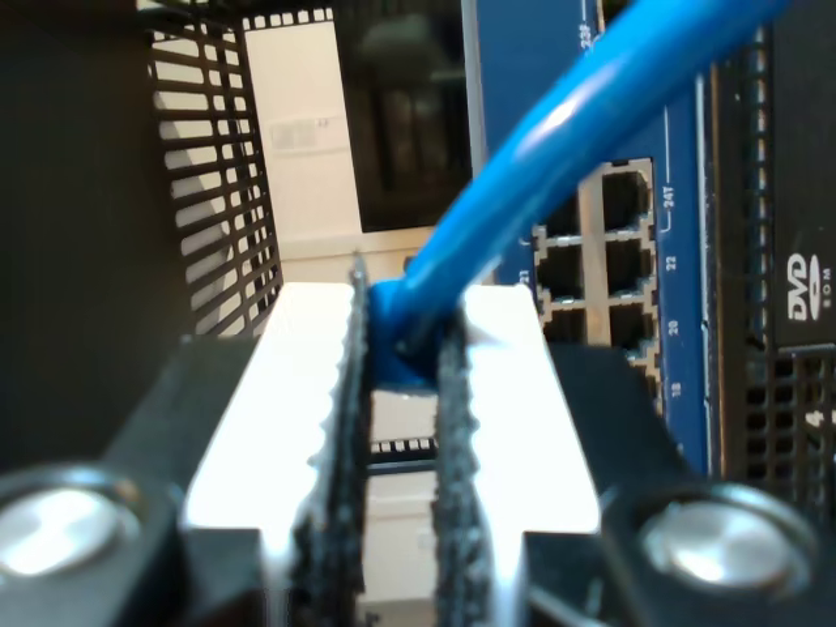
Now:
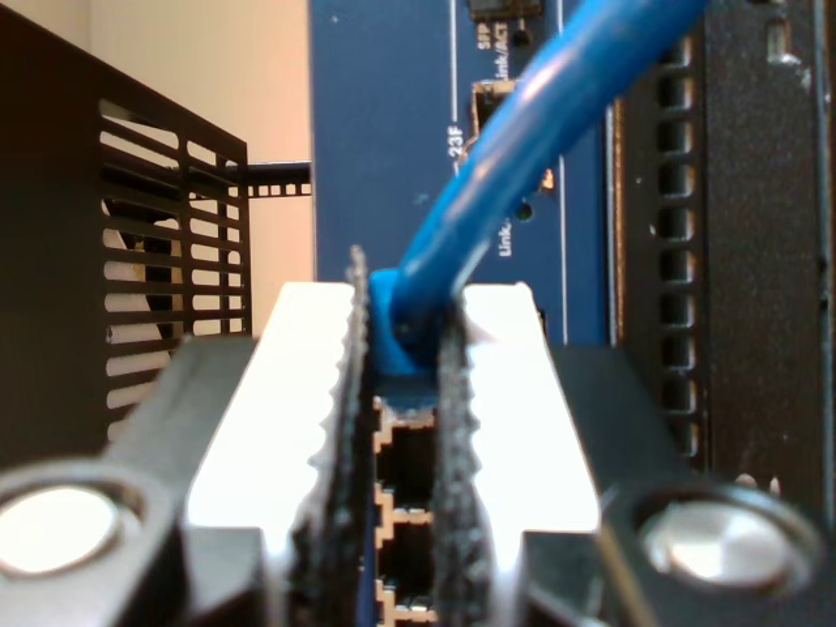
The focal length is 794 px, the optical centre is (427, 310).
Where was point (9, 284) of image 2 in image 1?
[99, 154]
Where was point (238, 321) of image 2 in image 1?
[252, 167]
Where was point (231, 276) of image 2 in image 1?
[241, 123]
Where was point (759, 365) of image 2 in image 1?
[806, 183]
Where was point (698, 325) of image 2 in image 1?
[767, 160]
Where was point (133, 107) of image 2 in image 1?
out of view
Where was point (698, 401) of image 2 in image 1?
[766, 211]
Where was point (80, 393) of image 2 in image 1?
[161, 246]
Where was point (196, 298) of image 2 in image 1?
[223, 149]
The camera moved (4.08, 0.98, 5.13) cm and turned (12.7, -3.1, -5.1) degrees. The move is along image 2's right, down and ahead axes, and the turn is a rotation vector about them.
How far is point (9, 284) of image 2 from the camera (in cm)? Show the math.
Match in image 1: (99, 154)
Lens distortion: small
Corrected for the turn = (99, 154) rotated by (-12.7, 3.1, 5.1) degrees = (162, 308)
Parallax in x = 162 - 9 = 153 px
Pixels from centre = 162 - 427 = -265 px
Depth = (focal length * move right - pixels from centre * move ahead) / parallax = (794 * 4.08 - (-265) * 5.13) / 153 = (3239.52 - (-1359.45)) / 153 = 4598.97 / 153 = 30.1 cm
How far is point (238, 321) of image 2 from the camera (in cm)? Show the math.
Match in image 1: (252, 167)
Lens distortion: small
Corrected for the turn = (252, 167) rotated by (-12.7, 3.1, 5.1) degrees = (304, 332)
Parallax in x = 304 - 238 = 66 px
Pixels from centre = 304 - 427 = -123 px
Depth = (focal length * move right - pixels from centre * move ahead) / parallax = (794 * 4.08 - (-123) * 5.13) / 66 = (3239.52 - (-630.99)) / 66 = 3870.51 / 66 = 58.6 cm
